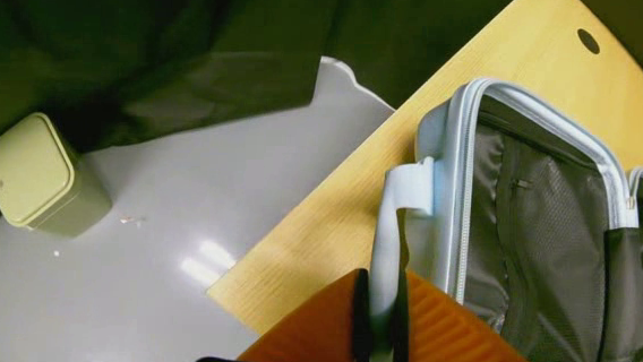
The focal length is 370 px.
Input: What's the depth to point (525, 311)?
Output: 20.2 cm.
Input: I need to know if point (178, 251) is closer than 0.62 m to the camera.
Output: No.
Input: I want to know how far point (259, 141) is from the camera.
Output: 98.3 cm.
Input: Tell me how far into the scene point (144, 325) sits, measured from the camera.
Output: 76.5 cm.
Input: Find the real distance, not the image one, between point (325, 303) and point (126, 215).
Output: 87.3 cm.
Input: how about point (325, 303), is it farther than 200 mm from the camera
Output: No.
